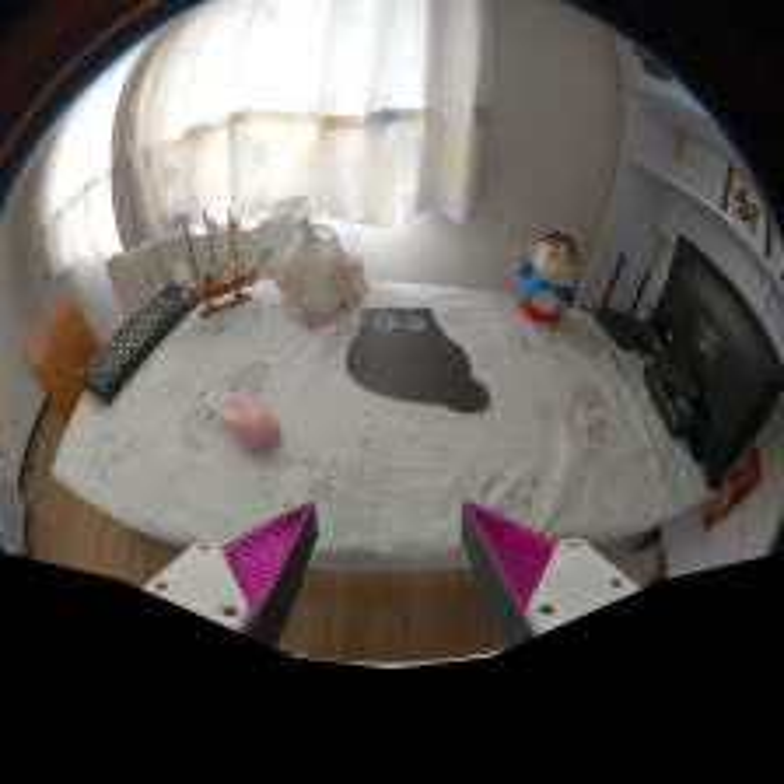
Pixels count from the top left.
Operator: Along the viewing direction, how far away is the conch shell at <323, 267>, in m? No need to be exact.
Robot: about 0.52m
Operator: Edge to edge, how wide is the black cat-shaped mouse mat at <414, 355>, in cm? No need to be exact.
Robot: about 22cm
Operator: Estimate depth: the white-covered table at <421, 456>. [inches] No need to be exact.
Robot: about 16in
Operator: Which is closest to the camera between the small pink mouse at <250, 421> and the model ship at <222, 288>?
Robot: the small pink mouse
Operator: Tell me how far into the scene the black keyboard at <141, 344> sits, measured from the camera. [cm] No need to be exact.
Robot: about 45cm
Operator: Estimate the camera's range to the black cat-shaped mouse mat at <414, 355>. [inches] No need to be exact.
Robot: about 22in
